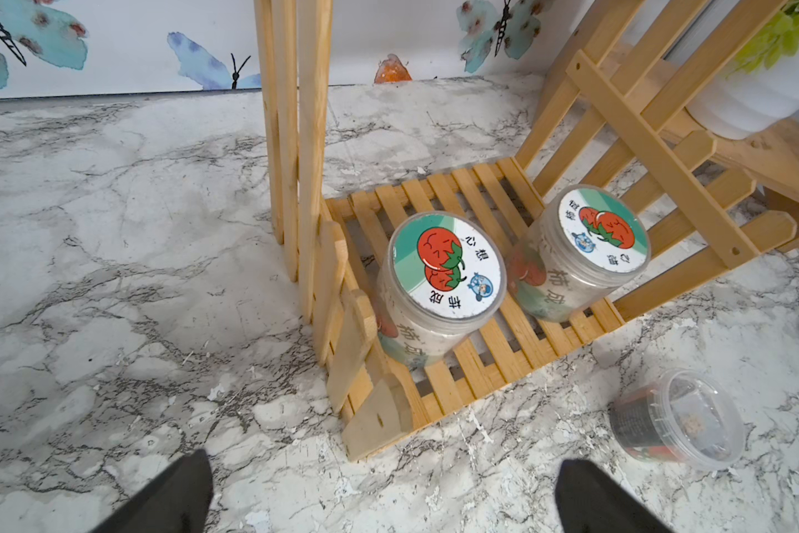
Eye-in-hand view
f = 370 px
the small cup at x=675, y=420 distance (gripper tips) = 30.0 cm
the jar at x=583, y=251 forward distance from tips along the gripper's axis = 18.7 cm
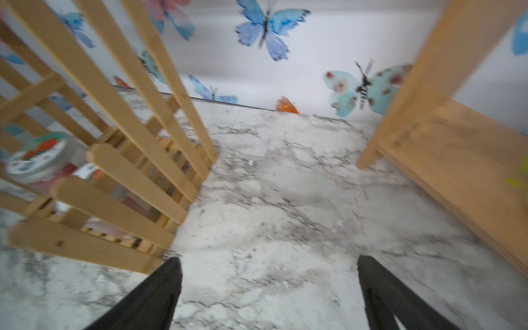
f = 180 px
the jar at x=52, y=156 distance (gripper tips) = 34.9 cm
